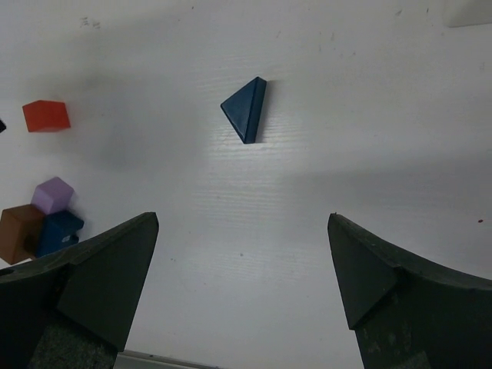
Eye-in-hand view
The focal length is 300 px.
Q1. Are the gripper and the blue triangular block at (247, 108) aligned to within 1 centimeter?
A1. no

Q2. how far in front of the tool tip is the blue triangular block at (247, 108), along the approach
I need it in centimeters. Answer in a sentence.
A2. Depth-wise, along the approach, the blue triangular block at (247, 108) lies in front of the fingers by 12.9 centimeters.

